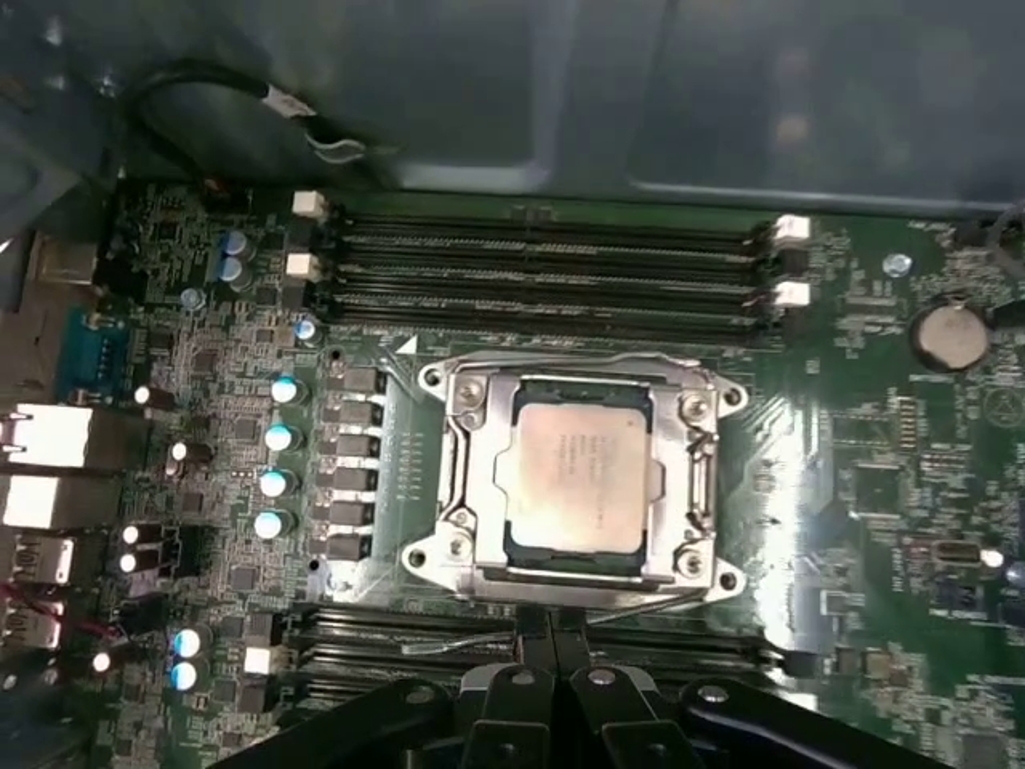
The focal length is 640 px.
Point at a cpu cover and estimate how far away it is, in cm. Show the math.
Position in the image: (567, 378)
Edges: (439, 477), (716, 485)
Size in the image = √((716 − 439)² + (485 − 477)²) = 277 px
Physical size ≈ 8.3 cm
Depth = focal length × physical size ÷ size in the image = 640 × 8.3 ÷ 277 = 19.2 cm
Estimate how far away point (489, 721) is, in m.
0.096
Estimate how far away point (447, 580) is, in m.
0.192
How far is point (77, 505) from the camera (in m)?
0.181
